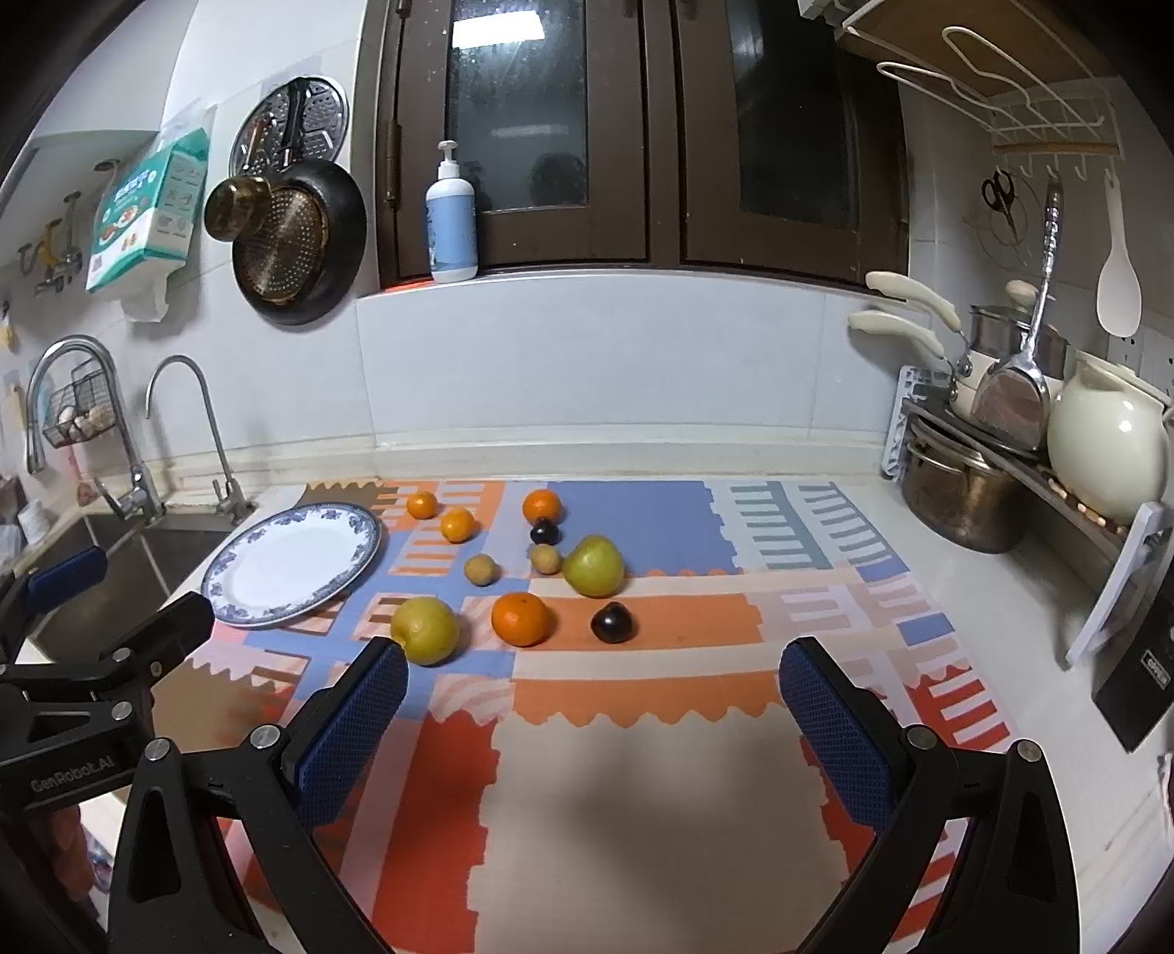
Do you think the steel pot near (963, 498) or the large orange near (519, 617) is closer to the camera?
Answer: The large orange is in front.
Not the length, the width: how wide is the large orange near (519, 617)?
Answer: I'd put it at 1.7 in.
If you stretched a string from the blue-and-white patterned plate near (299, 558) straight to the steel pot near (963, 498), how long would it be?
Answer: They're about 28.5 in apart.
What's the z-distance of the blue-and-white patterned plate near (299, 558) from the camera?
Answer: The depth is 15.7 in.
